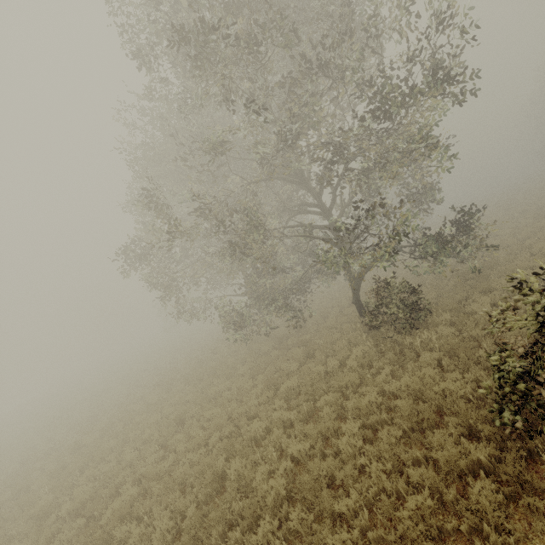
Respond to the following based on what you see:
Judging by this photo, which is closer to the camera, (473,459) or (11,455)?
(473,459)

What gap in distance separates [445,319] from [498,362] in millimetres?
6162

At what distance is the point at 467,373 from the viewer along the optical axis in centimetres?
738

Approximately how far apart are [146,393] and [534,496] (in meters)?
20.3

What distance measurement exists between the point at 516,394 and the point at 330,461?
3.91 metres

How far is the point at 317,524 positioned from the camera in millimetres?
5398

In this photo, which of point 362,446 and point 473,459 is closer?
point 473,459

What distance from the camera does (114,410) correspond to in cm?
1781

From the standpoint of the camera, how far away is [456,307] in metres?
10.7

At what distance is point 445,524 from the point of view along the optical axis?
4.26 meters

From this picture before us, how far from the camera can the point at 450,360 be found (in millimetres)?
8266

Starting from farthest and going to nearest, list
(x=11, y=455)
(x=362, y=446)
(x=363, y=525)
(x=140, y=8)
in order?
(x=11, y=455), (x=140, y=8), (x=362, y=446), (x=363, y=525)

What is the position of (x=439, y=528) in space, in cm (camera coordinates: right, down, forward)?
(267, 408, 434)

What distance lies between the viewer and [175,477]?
26.1 feet

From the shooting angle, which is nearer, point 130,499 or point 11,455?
point 130,499

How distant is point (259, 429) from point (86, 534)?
5.13 m

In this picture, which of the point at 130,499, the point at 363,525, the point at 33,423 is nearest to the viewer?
the point at 363,525

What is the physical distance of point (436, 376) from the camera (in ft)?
24.0

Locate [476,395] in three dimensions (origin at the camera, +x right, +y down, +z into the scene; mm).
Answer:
(4897, 2955, 6543)

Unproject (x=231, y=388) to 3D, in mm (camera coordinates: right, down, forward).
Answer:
(-2024, 5695, 13352)
